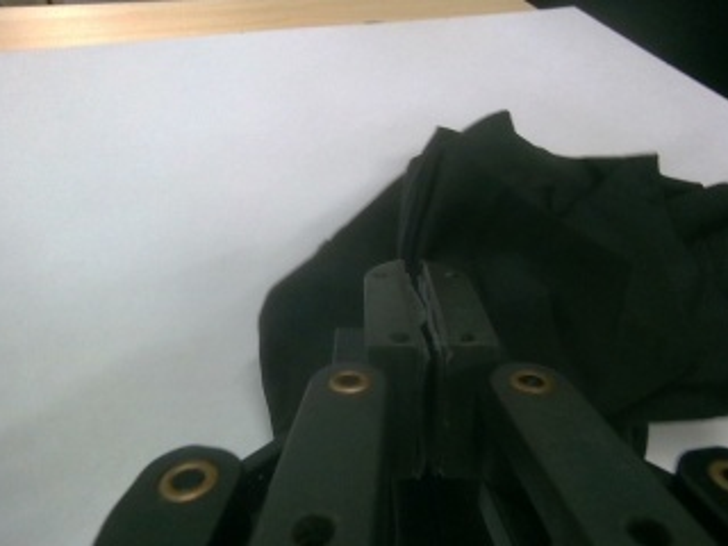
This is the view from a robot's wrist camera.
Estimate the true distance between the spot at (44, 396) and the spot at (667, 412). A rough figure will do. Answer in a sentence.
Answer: The straight-line distance between the spot at (44, 396) and the spot at (667, 412) is 23 cm.
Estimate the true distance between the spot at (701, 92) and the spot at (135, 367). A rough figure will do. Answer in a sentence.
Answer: The straight-line distance between the spot at (701, 92) and the spot at (135, 367) is 54 cm.
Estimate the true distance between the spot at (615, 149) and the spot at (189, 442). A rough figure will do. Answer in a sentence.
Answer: The straight-line distance between the spot at (615, 149) and the spot at (189, 442) is 34 cm.
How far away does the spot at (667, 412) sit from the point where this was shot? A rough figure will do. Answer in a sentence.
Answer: The distance from the camera to the spot at (667, 412) is 20 cm.
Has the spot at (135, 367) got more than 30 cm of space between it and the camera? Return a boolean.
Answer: false
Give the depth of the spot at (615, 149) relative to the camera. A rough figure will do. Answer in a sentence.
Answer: In this image, the depth of the spot at (615, 149) is roughly 36 cm.
